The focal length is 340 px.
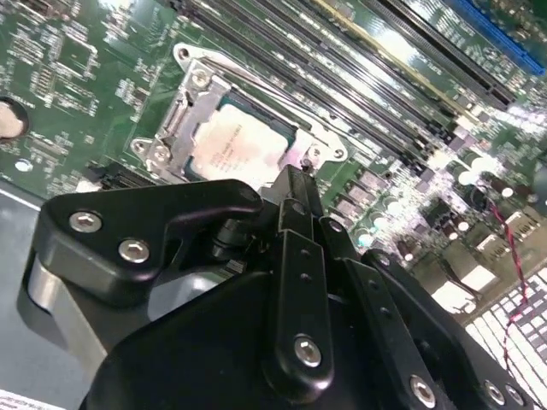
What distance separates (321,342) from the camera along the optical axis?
0.218ft

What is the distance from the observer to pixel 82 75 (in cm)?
17.1

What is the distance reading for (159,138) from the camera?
0.594 ft

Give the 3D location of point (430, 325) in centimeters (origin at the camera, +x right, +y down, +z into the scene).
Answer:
(4.6, 3.5, 9.7)

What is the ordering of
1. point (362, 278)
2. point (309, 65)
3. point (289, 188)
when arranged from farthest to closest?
1. point (309, 65)
2. point (289, 188)
3. point (362, 278)

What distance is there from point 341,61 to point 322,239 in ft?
0.315

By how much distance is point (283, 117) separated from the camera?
0.580 feet

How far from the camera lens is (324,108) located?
0.176 m

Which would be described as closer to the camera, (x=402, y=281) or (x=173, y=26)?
(x=402, y=281)

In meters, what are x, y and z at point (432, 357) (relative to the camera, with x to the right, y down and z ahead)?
(0.045, 0.043, 0.094)

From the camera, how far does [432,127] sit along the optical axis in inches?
6.94

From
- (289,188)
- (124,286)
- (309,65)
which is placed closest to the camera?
(124,286)

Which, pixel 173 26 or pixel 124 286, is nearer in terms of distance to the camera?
pixel 124 286

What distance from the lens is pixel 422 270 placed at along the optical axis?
21.8 cm

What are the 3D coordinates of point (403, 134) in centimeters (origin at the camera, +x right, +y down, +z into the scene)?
(7.1, -3.7, 18.1)

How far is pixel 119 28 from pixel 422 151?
16.2cm

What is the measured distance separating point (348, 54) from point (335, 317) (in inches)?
5.09

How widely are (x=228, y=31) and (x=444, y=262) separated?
0.182 metres

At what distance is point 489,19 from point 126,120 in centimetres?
18.1

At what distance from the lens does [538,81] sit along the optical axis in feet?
0.557

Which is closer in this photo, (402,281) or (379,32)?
(402,281)

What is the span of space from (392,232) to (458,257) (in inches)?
1.62

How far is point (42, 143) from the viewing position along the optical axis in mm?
188
